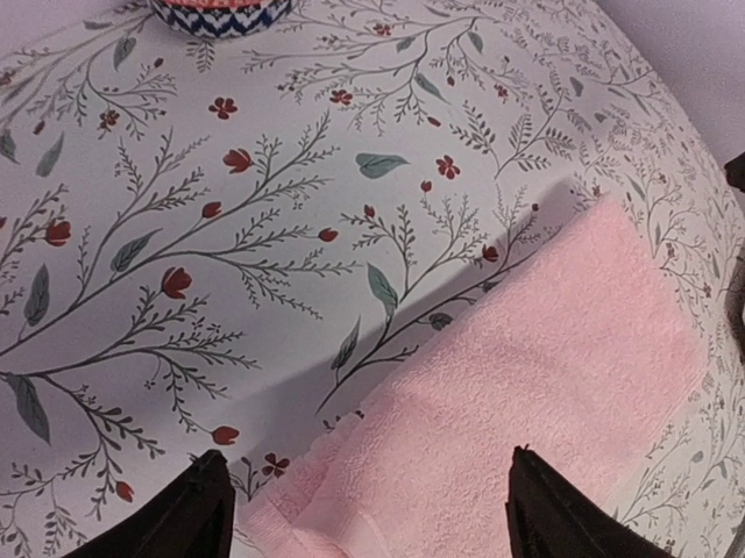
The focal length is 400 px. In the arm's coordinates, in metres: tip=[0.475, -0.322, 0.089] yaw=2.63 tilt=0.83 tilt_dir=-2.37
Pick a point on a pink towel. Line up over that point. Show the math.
Pink towel: at (575, 359)
Where the gripper would land: (324, 449)
Offset right in the picture ~ 0.143 m
Offset up in the picture ~ 0.039 m
Picture right, in the arm's axes = (cos(yaw), sin(yaw)) = (cos(2.63), sin(2.63)) = (-0.872, 0.490)
Picture up, in the arm's axes = (-sin(yaw), cos(yaw)) = (-0.490, -0.872)
Move = offset right * picture right + offset up * picture up = 0.143 * (-0.872, 0.490) + 0.039 * (-0.490, -0.872) = (-0.144, 0.036) m
Target = tip + move = (0.475, -0.322) + (-0.144, 0.036) = (0.331, -0.286) m
Distance to move = sqrt((-0.144)**2 + 0.036**2) = 0.148 m
Lined up already (within 0.02 m)? 0.148 >= 0.02, so no
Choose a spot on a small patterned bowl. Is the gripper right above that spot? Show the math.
Small patterned bowl: at (200, 18)
Where the gripper would land: (324, 449)
Offset right in the picture ~ -0.084 m
Offset up in the picture ~ 0.206 m
Picture right, in the arm's axes = (cos(yaw), sin(yaw)) = (cos(2.63), sin(2.63)) = (-0.872, 0.490)
Picture up, in the arm's axes = (-sin(yaw), cos(yaw)) = (-0.490, -0.872)
Move = offset right * picture right + offset up * picture up = -0.084 * (-0.872, 0.490) + 0.206 * (-0.490, -0.872) = (-0.028, -0.221) m
Target = tip + move = (0.475, -0.322) + (-0.028, -0.221) = (0.447, -0.543) m
Distance to move = sqrt((-0.028)**2 + (-0.221)**2) = 0.223 m
Lined up (within 0.02 m)? 0.223 >= 0.02, so no
